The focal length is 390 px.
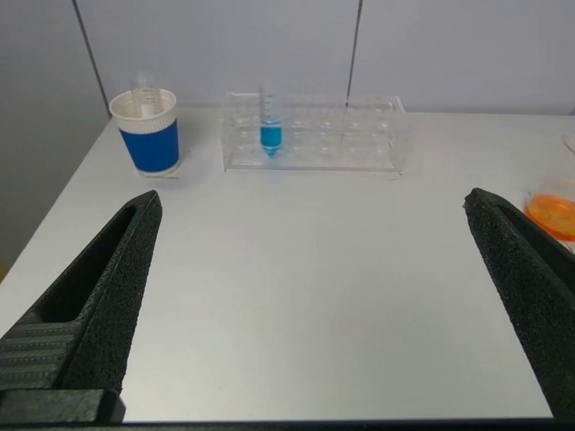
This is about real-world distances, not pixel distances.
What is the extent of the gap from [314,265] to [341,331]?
0.087 m

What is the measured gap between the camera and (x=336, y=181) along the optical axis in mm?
549

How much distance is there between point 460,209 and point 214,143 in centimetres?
37.3

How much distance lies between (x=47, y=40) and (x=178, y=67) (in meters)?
0.202

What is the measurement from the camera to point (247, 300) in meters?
0.415

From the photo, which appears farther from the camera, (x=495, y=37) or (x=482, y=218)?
(x=495, y=37)

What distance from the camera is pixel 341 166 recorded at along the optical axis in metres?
0.558

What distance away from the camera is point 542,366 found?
8.4 centimetres

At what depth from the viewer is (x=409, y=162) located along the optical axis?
0.577 metres

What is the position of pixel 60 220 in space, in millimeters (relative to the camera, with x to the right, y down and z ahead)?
(-293, 7, 496)

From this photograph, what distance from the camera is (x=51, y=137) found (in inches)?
28.52

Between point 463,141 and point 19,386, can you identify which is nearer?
point 19,386

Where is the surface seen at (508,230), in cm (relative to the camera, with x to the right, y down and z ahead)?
(5.7, 0.4, 9.9)

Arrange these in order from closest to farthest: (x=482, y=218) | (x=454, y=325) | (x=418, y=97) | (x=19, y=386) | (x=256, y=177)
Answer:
(x=19, y=386)
(x=482, y=218)
(x=454, y=325)
(x=256, y=177)
(x=418, y=97)

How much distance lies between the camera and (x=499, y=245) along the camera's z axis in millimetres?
103

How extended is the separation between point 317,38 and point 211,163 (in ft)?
0.812

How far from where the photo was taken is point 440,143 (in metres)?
0.606

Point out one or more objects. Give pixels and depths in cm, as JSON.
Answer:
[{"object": "blue tube", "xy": [269, 129], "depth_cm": 50.8}]
